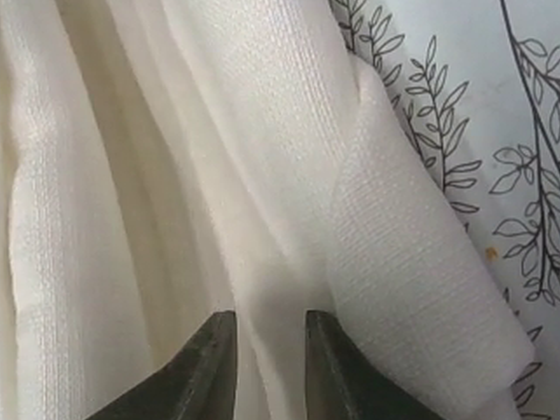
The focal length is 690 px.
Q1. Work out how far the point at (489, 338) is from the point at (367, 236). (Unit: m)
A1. 0.026 m.

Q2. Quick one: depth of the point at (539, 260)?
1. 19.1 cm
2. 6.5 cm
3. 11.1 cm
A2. 3.

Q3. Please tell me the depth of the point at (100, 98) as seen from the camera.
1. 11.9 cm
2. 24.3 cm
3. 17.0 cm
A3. 3.

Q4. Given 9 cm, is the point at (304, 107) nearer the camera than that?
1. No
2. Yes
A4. 1.

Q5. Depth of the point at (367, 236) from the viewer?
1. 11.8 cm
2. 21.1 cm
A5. 1.

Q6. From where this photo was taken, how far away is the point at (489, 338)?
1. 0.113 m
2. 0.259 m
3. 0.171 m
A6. 1.

